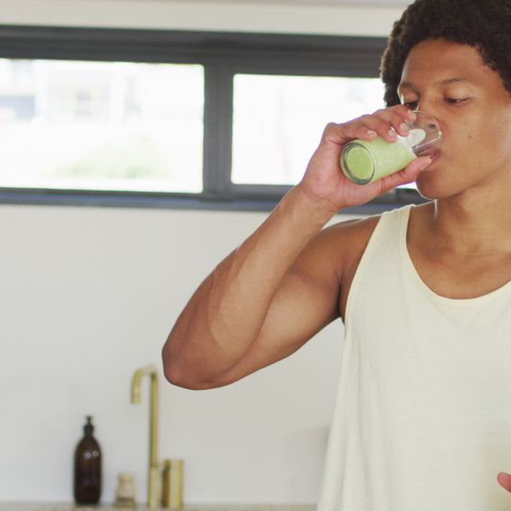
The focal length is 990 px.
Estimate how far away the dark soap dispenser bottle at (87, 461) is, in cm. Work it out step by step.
Edge pixels: (89, 415), (86, 506)
Real span ≈ 24.9 cm
Apparent span = √((89 − 86)² + (506 − 415)²) = 91 px
Depth = focal length × real span ÷ apparent span = 990 × 24.9 ÷ 91 = 270.9 cm
